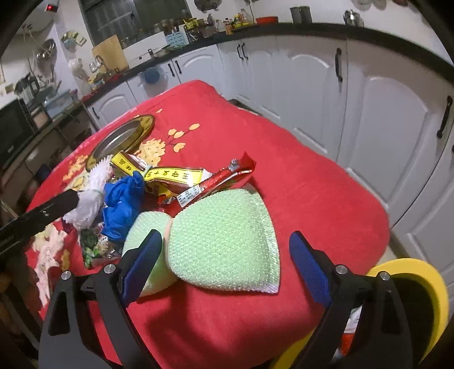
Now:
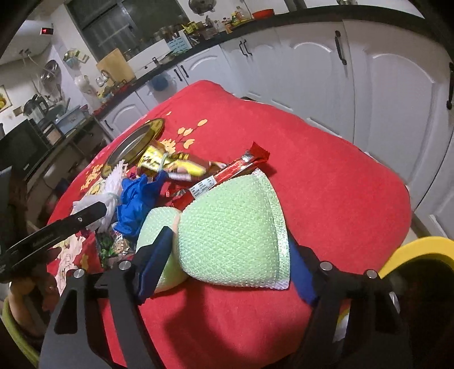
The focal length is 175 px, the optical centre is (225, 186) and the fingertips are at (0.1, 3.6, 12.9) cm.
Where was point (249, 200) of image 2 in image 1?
[243, 210]
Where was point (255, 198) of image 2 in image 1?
[248, 209]
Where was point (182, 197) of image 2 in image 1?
[172, 202]
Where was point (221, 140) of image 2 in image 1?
[213, 147]
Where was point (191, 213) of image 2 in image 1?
[185, 219]
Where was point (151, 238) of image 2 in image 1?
[138, 241]
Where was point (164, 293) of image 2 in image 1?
[151, 296]
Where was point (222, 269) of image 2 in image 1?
[216, 272]
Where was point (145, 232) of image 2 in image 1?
[133, 235]
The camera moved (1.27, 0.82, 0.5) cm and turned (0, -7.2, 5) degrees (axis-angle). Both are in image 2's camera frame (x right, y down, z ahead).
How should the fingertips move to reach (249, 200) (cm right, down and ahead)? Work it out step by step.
Same point in image 1: (243, 210)
Lens distortion: small
Without the rotation = (243, 210) rotated by (0, 7.2, -5) degrees = (268, 208)
Shift in x = 268 − 249 = 19 px
Pixels from centre = 268 − 225 = 43 px
Depth = (focal length × move right − pixels from centre × move ahead) ÷ shift = (175 × 1.27 − 43 × 0.5) ÷ 19 = (222.25 − 21.5) ÷ 19 = 200.75 ÷ 19 = 10.6 cm
Right of the camera = (x − centre x) × depth ÷ focal length = (249 − 225) × 10.6 ÷ 175 = 1.5 cm
Down from the camera = (y − centre y) × depth ÷ focal length = (200 − 186) × 10.6 ÷ 175 = 0.8 cm
From the fingertips = (right, down, depth) − fingertips = (1.5, 0.8, 10.6) − (0.1, 3.6, 12.9) = (1.4, -2.8, -2.3) cm
Is that point where the fingertips would close? no
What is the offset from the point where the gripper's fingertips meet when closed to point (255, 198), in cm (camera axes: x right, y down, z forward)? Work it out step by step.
Same point in image 1: (248, 209)
Lens distortion: small
Without the rotation = (248, 209) rotated by (0, 7.2, -5) degrees = (273, 206)
Shift in x = 273 − 255 = 18 px
Pixels from centre = 273 − 225 = 48 px
Depth = (focal length × move right − pixels from centre × move ahead) ÷ shift = (175 × 1.27 − 48 × 0.5) ÷ 18 = (222.25 − 24) ÷ 18 = 198.25 ÷ 18 = 11.0 cm
Right of the camera = (x − centre x) × depth ÷ focal length = (255 − 225) × 11.0 ÷ 175 = 1.9 cm
Down from the camera = (y − centre y) × depth ÷ focal length = (198 − 186) × 11.0 ÷ 175 = 0.8 cm
From the fingertips = (right, down, depth) − fingertips = (1.9, 0.8, 11.0) − (0.1, 3.6, 12.9) = (1.8, -2.8, -1.9) cm
Is that point where the fingertips would close? no
